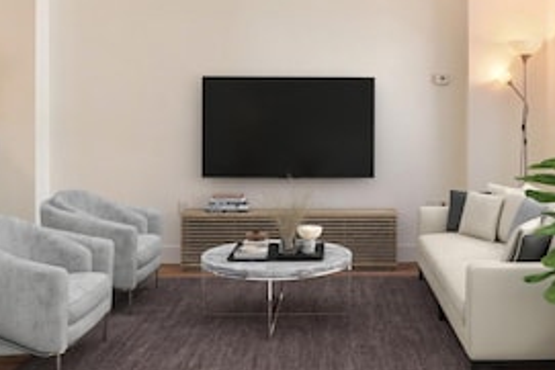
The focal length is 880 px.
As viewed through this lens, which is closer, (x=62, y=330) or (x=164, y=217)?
(x=62, y=330)

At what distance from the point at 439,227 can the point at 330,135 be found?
1.51 metres

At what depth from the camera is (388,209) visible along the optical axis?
7587 millimetres

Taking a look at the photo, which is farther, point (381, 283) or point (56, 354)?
point (381, 283)

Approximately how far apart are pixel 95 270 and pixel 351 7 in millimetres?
3476

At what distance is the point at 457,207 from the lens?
6.39 meters

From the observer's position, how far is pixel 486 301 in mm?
4136

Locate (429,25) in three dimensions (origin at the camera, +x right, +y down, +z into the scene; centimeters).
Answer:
(133, -140, 751)

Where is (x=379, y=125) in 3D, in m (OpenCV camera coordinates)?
(0.90, -0.52, 7.60)

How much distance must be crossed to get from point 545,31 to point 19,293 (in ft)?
15.7

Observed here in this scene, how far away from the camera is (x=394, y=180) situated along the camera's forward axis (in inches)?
301

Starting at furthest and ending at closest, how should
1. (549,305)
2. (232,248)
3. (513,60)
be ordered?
(513,60) > (232,248) > (549,305)

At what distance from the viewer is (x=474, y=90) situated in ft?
23.9

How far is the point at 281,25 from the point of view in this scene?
7578mm

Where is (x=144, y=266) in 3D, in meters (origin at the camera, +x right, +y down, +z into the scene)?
(-0.89, 0.55, 6.15)

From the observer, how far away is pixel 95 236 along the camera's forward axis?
5859 millimetres

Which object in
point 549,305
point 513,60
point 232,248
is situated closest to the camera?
point 549,305

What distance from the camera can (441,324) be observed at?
17.7ft

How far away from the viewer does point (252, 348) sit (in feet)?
16.3

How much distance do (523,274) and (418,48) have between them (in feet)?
12.4

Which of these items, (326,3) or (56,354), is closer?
(56,354)

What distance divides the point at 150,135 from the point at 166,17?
3.41 ft

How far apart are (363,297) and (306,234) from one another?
3.08 ft
